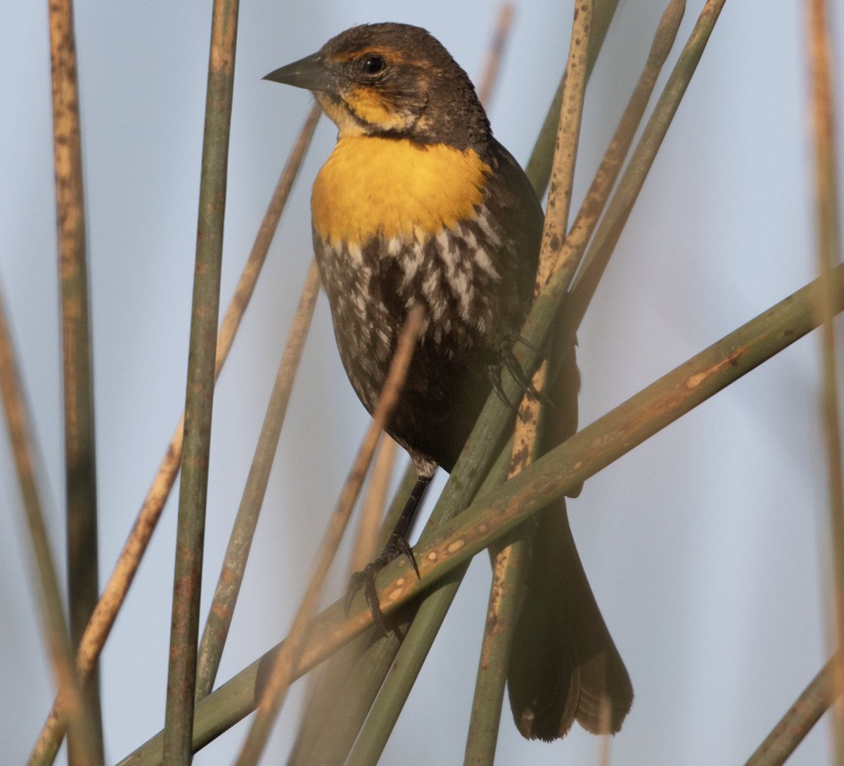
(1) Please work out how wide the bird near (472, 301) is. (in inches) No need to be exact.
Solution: Somewhere near 2 inches.
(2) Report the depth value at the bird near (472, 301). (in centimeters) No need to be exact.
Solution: That's 50 centimeters.
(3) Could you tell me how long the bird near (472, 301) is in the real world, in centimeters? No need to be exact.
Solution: That's around 21 centimeters.
